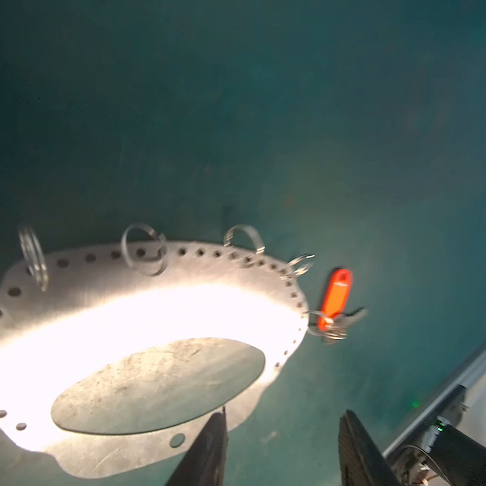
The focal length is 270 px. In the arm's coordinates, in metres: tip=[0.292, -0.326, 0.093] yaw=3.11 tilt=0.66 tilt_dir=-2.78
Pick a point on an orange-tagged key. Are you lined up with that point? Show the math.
Orange-tagged key: pixel (339, 286)
Spot straight below the gripper: (198, 338)
Offset right in the image ≈ 0.112 m
Offset up in the image ≈ 0.012 m
Image right, in the arm's axes = (cos(yaw), sin(yaw)) = (cos(3.11), sin(3.11)) = (-1.000, 0.032)
Image up, in the arm's axes = (-sin(yaw), cos(yaw)) = (-0.032, -1.000)
Move = offset right × image right + offset up × image up = 0.112 × (-1.000, 0.032) + 0.012 × (-0.032, -1.000) = (-0.112, -0.008) m
Target = tip + move = (0.292, -0.326) + (-0.112, -0.008) = (0.180, -0.334) m
Distance to move = √((-0.112)² + (-0.008)²) = 0.112 m
Lined up (within 0.02 m)? 0.112 ≥ 0.02, so no
